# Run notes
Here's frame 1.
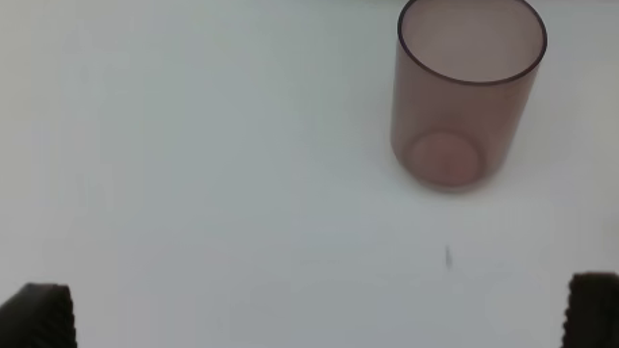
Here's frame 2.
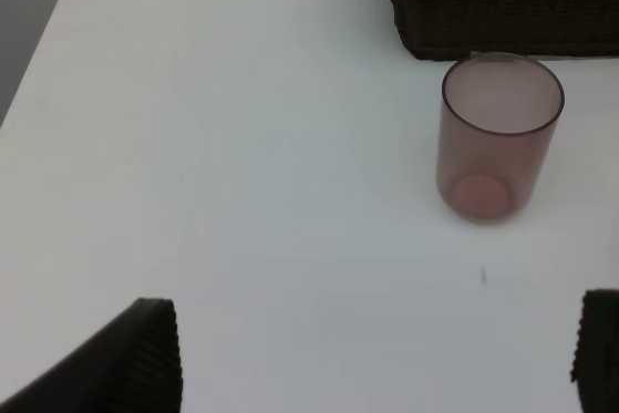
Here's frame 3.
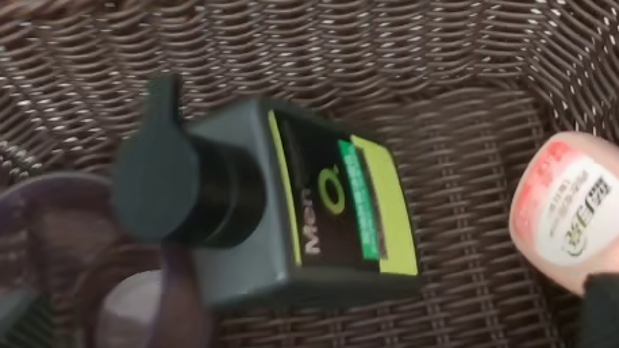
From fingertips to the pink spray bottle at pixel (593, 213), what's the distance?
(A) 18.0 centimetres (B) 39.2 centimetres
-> A
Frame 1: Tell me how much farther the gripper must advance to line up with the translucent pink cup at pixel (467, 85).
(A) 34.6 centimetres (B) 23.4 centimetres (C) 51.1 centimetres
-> B
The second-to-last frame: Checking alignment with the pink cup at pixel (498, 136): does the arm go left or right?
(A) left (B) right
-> B
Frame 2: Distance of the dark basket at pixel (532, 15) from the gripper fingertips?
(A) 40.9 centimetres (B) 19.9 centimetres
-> A
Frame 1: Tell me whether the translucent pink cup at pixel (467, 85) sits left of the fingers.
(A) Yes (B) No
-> B
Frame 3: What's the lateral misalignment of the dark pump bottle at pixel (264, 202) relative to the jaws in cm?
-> left by 1.3 centimetres
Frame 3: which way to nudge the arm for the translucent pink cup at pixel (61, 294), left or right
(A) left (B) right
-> A
